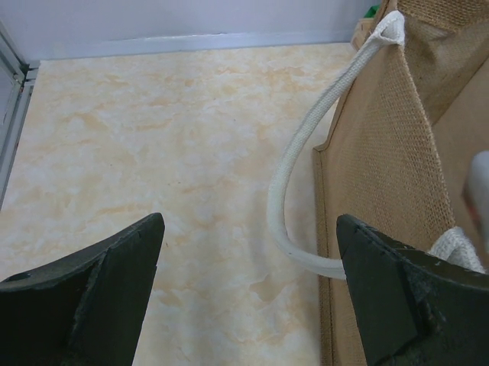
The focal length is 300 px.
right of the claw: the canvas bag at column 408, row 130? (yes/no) Yes
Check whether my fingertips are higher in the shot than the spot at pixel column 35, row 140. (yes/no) No
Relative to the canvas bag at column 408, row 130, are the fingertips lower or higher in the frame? Lower
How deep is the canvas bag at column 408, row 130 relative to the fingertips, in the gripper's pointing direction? 4.0cm
